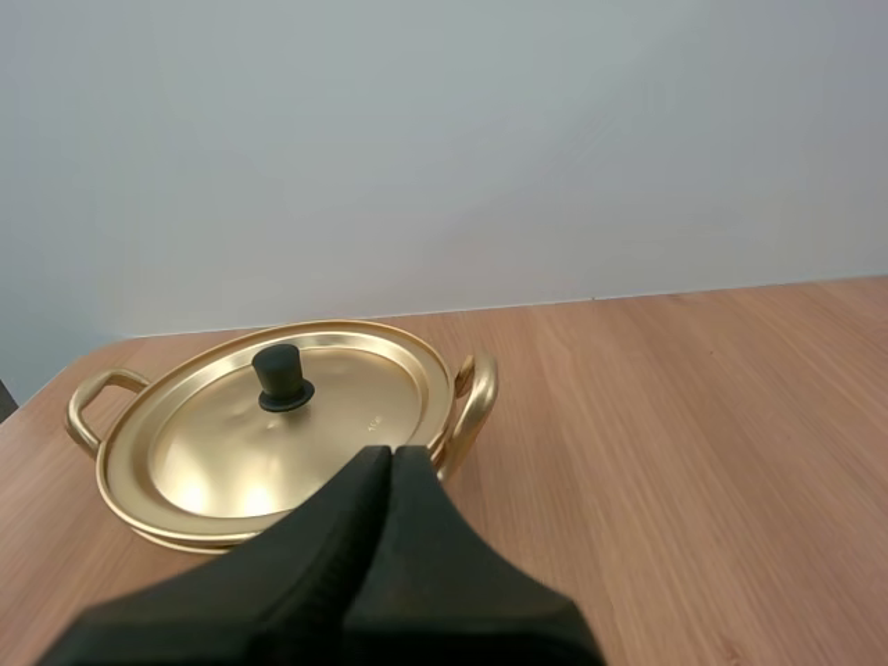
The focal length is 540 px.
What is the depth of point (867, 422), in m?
0.33
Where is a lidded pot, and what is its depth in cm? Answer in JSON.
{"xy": [210, 464], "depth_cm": 23.6}
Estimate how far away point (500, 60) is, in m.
0.40
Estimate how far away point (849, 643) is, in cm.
21.8
